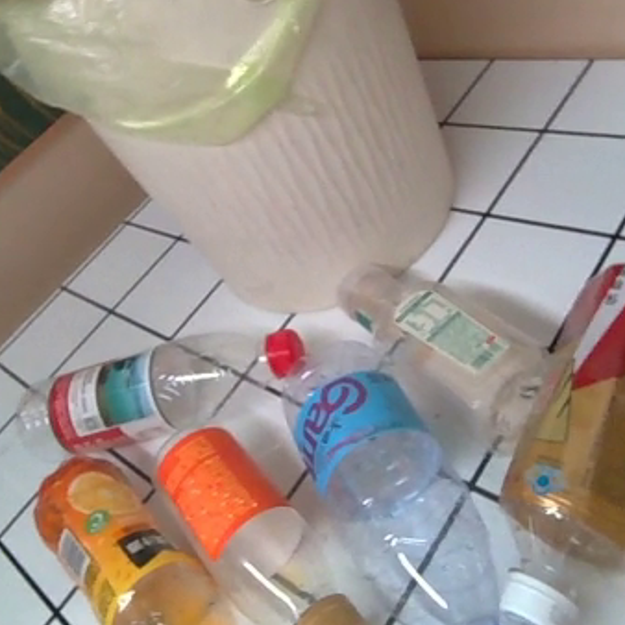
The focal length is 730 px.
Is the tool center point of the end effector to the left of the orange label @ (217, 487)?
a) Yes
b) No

b) No

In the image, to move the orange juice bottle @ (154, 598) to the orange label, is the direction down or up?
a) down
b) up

b) up

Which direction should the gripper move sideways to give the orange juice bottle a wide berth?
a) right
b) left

a) right

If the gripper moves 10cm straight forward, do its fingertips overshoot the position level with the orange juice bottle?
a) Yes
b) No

b) No

